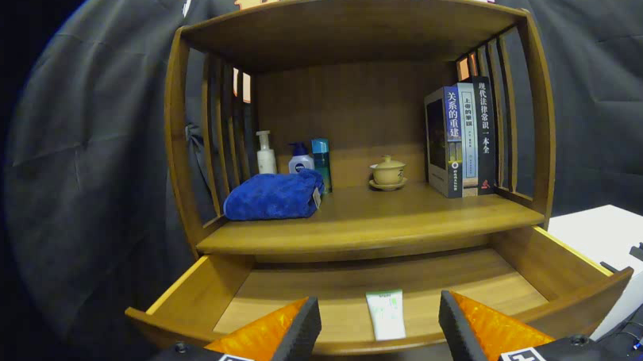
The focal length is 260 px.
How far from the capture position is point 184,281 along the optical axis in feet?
0.988

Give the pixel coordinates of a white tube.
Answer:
(386, 313)

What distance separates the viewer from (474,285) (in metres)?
0.337

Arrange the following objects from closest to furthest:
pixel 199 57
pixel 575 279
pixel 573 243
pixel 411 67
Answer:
pixel 575 279 → pixel 573 243 → pixel 411 67 → pixel 199 57

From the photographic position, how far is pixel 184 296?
0.289 m

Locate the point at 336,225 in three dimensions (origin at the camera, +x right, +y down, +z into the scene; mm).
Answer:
(22, 81, 401)

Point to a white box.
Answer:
(619, 241)

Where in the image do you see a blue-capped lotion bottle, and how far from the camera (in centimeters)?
(299,158), 64.1 centimeters

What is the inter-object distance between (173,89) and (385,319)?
0.499 m

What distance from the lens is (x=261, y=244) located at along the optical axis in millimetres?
360

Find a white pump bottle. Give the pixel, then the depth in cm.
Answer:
[266, 154], 65.5 cm

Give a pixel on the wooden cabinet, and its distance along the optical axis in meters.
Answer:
(361, 139), 0.674 meters

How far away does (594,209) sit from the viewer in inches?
20.56

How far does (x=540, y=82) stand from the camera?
0.846 ft

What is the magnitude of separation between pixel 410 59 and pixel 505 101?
0.317 m

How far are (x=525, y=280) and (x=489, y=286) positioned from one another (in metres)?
0.073

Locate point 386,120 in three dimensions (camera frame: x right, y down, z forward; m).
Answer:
(0.165, -0.186, 0.657)

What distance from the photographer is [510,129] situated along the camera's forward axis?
0.375 meters

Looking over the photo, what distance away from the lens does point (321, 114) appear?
675mm

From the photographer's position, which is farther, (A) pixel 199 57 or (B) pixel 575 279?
(A) pixel 199 57

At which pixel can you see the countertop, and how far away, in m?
(380,218), 0.405 m

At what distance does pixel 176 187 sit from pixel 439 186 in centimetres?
51.6

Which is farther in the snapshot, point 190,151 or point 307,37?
point 190,151
